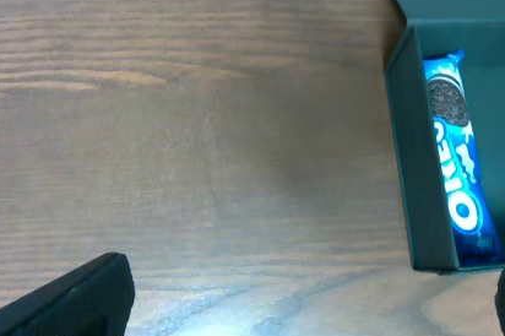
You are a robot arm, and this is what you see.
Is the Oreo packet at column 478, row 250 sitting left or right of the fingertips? Confirmed: right.
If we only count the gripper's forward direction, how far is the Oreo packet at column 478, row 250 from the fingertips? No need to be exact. About 16 centimeters along the axis.
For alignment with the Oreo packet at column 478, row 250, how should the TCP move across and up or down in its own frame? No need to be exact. You'd move 13 centimeters to the right and 14 centimeters down.
